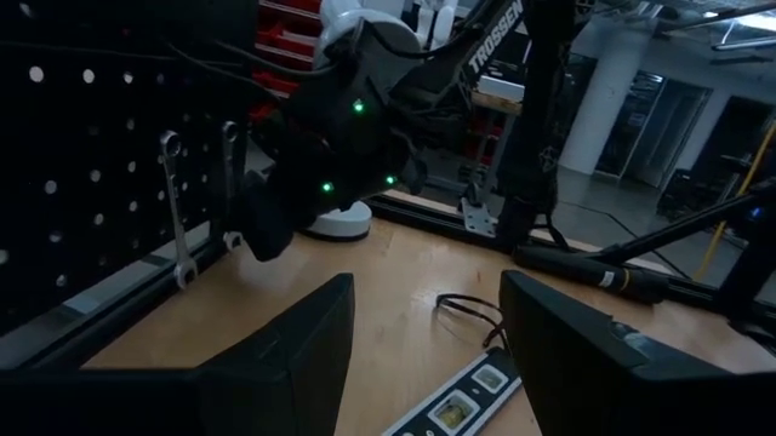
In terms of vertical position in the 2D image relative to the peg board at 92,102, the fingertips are further down.
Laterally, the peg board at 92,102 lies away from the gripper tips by 199 millimeters left.
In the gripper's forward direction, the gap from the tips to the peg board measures 159 millimeters.
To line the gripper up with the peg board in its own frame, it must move 43 millimeters up.
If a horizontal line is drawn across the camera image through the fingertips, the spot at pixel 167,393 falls below it.
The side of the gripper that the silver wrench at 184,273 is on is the left.
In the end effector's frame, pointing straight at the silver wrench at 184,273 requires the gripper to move down.
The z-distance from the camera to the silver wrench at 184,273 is 355 millimeters.
